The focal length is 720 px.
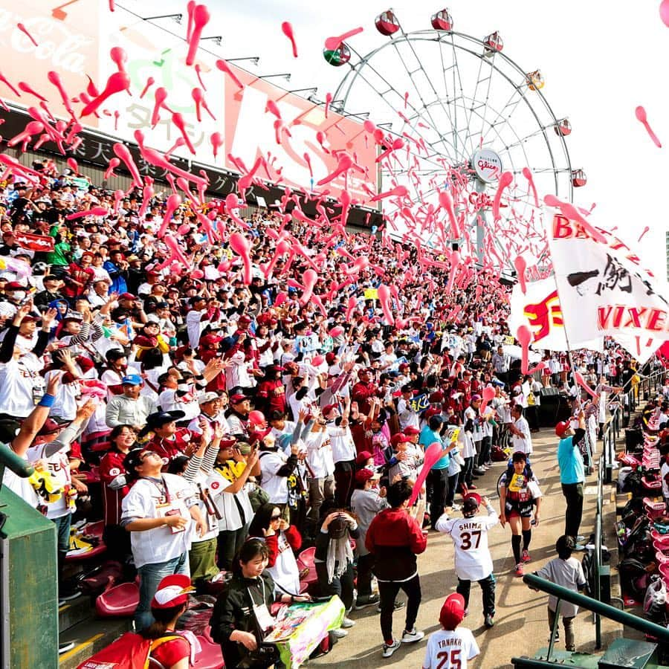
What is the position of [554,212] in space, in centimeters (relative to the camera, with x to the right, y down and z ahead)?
(134, -74, 436)

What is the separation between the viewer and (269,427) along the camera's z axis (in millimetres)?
6594

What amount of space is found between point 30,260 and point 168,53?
42.7 feet

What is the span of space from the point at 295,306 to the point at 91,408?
877 centimetres

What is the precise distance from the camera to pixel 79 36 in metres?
17.7

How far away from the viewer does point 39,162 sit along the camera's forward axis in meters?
16.6

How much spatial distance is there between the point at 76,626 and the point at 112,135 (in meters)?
16.5

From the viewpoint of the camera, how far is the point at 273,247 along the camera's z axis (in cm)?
1864

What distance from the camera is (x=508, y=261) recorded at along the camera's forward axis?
105ft

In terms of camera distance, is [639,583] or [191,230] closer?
[639,583]

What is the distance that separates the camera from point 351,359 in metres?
10.5

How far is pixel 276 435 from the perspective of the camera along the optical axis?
21.6ft

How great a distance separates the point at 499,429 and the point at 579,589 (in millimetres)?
6763

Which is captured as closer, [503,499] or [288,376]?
[503,499]

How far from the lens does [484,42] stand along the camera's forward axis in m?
31.3

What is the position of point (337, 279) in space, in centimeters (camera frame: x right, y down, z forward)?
(8, -137, 1792)

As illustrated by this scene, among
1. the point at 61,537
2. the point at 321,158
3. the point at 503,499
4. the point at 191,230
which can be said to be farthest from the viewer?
the point at 321,158

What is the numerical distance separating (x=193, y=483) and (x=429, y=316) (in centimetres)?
1415

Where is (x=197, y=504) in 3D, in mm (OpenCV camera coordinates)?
(-944, 1169, 4922)

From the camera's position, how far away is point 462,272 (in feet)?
75.5

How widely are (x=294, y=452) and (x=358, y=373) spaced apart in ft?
11.6

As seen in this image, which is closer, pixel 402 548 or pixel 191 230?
pixel 402 548

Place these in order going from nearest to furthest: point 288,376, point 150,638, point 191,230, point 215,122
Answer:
point 150,638
point 288,376
point 191,230
point 215,122
